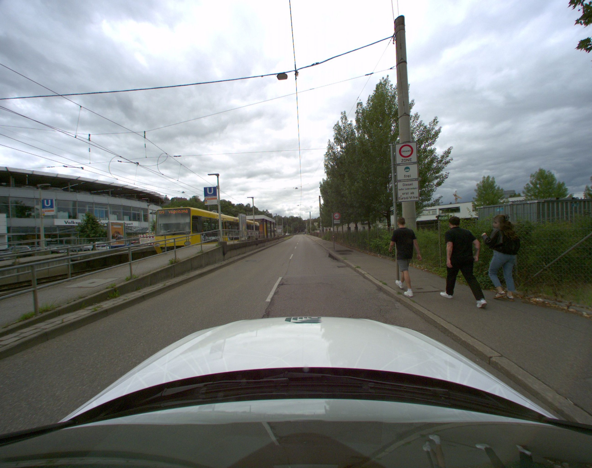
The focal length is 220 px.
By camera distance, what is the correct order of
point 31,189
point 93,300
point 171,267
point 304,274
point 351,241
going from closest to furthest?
point 93,300, point 171,267, point 304,274, point 351,241, point 31,189

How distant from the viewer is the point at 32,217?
35697 millimetres

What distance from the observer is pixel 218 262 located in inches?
460

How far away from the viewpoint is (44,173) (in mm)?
34712

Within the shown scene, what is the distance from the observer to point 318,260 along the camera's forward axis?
1291 cm

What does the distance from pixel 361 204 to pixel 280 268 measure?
7.80 m

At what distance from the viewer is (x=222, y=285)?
7.07 m

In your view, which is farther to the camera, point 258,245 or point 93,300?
point 258,245

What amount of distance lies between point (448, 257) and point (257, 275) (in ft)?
20.8

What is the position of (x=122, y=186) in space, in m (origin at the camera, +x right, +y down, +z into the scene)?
(-36.24, -9.26, 45.31)

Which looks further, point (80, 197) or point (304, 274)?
point (80, 197)

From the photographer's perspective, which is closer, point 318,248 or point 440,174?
point 440,174

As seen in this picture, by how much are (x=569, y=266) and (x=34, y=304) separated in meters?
11.5

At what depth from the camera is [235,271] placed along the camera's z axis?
32.0ft

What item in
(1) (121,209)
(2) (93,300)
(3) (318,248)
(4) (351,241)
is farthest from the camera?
(1) (121,209)

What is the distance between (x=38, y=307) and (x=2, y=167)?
4743 cm

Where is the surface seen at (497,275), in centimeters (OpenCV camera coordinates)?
(394, 84, 441)

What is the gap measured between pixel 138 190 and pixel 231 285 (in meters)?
54.8

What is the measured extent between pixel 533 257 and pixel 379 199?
12.3 metres

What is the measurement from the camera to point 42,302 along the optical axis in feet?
14.7

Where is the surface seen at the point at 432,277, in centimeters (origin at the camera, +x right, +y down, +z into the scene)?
(395, 131, 661)

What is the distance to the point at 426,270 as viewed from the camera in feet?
24.7

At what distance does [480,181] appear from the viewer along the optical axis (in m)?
39.7
